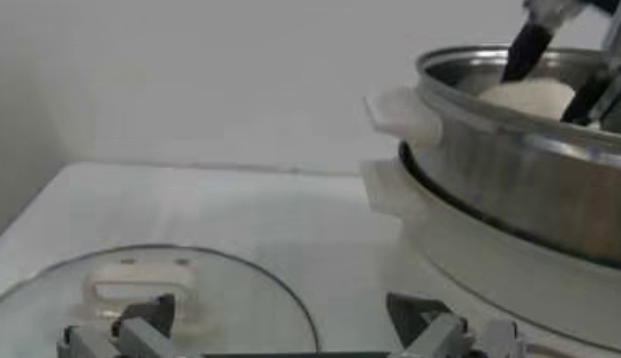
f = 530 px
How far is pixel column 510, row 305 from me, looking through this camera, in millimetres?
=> 342 millimetres
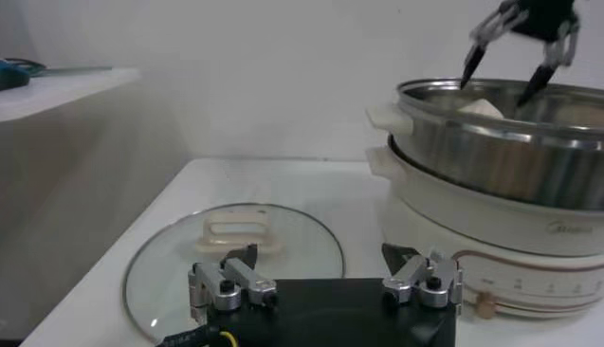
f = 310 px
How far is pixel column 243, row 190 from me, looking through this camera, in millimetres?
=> 605 millimetres
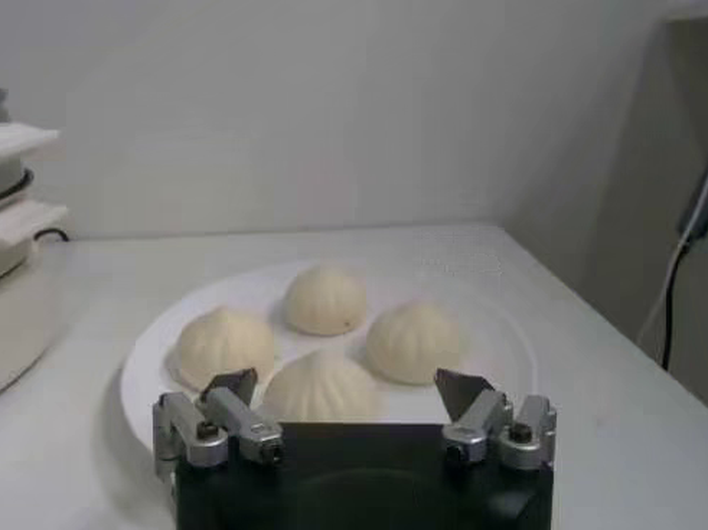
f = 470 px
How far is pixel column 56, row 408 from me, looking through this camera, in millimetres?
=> 345 millimetres
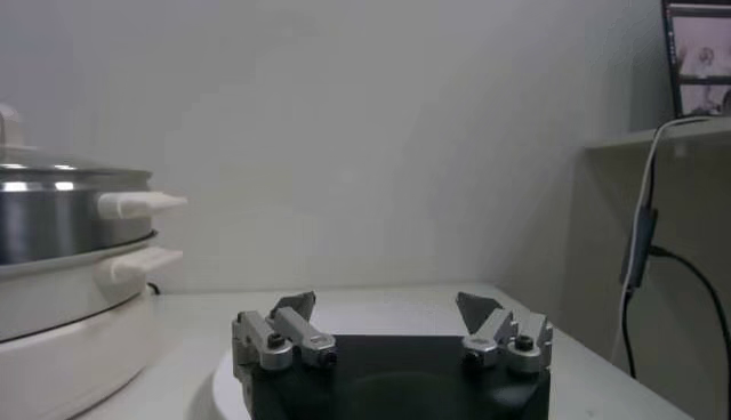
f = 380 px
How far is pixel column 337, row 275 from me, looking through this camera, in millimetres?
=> 720 millimetres
